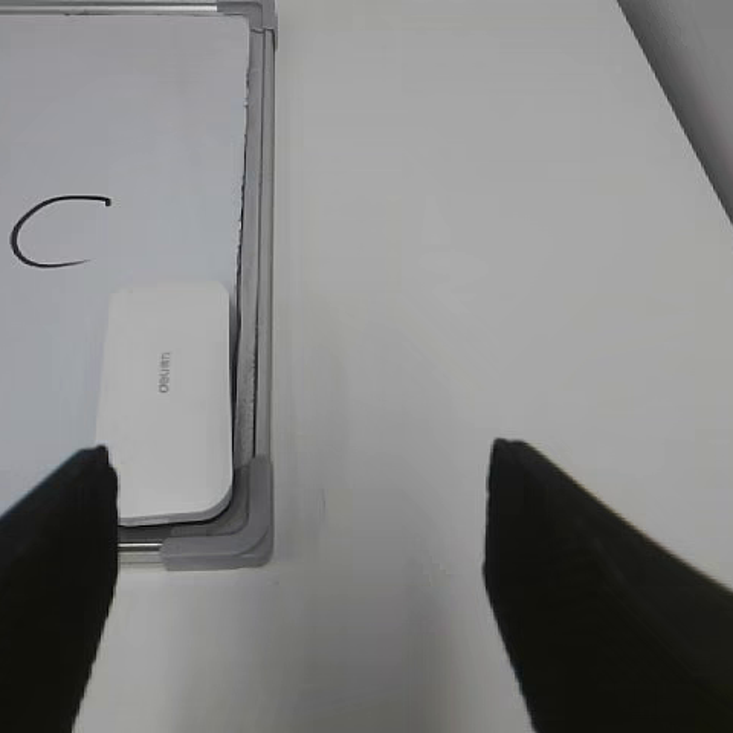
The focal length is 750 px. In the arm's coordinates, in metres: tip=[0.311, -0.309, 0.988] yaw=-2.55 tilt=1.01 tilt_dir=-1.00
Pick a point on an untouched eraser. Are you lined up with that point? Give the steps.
Untouched eraser: pixel (171, 400)
Going straight down, the gripper lands at: (273, 698)
Gap right in the image ≈ -0.049 m
Gap up in the image ≈ 0.126 m
Image right, in the arm's axes = (cos(yaw), sin(yaw)) = (cos(-2.55), sin(-2.55)) = (-0.830, -0.558)
Image up, in the arm's axes = (-sin(yaw), cos(yaw)) = (0.558, -0.830)
Move = gap right × image right + gap up × image up = -0.049 × (-0.830, -0.558) + 0.126 × (0.558, -0.830) = (0.111, -0.077) m
New position = tip + move = (0.311, -0.309) + (0.111, -0.077) = (0.422, -0.386) m
Distance to move = √(0.111² + (-0.077)²) = 0.135 m
Lined up (within 0.02 m)? 0.135 ≥ 0.02, so no
